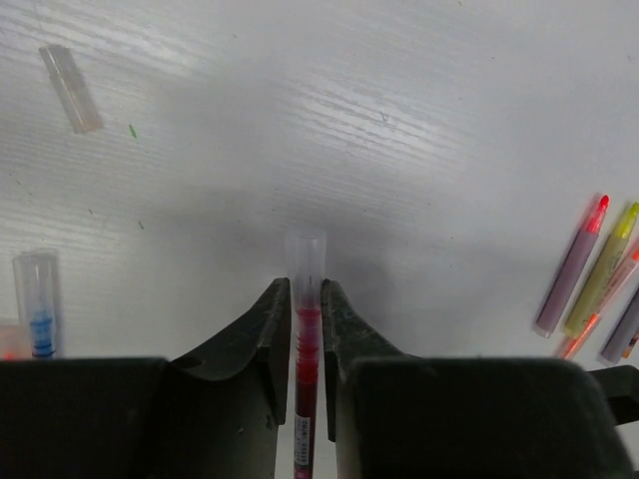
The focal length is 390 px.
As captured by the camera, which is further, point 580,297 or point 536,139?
point 580,297

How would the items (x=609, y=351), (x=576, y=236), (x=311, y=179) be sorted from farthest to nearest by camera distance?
(x=609, y=351)
(x=576, y=236)
(x=311, y=179)

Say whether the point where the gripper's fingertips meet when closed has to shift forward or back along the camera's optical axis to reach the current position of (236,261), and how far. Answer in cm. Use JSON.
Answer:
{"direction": "forward", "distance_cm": 5.6}

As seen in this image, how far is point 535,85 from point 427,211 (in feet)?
0.303

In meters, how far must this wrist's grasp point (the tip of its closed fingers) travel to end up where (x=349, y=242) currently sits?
0.076

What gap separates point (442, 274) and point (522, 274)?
0.207 feet

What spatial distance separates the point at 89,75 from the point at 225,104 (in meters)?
0.055

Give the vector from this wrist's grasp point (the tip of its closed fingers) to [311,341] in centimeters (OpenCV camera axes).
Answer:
(0.1, 2.2, 0.5)

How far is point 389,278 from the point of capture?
9.27 inches

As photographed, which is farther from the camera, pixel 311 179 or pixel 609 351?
pixel 609 351

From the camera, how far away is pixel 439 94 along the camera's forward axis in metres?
0.205

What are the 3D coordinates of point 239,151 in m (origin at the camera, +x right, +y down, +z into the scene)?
(-0.040, -0.045, 0.187)

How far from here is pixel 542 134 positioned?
0.230 m

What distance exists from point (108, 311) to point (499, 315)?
0.801 feet

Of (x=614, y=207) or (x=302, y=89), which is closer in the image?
(x=302, y=89)

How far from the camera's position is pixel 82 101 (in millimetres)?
162

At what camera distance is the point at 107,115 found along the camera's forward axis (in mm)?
167

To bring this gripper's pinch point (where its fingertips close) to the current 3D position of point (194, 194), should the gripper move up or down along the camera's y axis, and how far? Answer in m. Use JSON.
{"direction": "up", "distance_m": 0.041}

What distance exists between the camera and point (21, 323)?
0.608 ft

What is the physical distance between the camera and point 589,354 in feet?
1.023

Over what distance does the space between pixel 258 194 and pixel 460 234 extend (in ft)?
0.412

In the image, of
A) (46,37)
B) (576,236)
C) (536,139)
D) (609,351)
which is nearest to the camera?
(46,37)

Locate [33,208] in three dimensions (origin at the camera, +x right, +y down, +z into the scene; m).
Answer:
(-0.128, -0.016, 0.171)

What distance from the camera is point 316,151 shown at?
19.7cm

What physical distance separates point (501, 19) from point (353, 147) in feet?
0.332

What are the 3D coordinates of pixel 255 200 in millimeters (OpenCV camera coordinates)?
(-34, -23, 197)

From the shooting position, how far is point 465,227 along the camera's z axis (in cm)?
23.8
